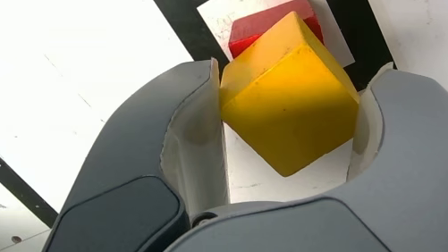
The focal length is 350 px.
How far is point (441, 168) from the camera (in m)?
0.066
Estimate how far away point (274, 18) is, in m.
0.165
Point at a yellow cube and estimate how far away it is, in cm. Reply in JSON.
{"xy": [296, 96], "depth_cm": 11.4}
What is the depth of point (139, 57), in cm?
20.6
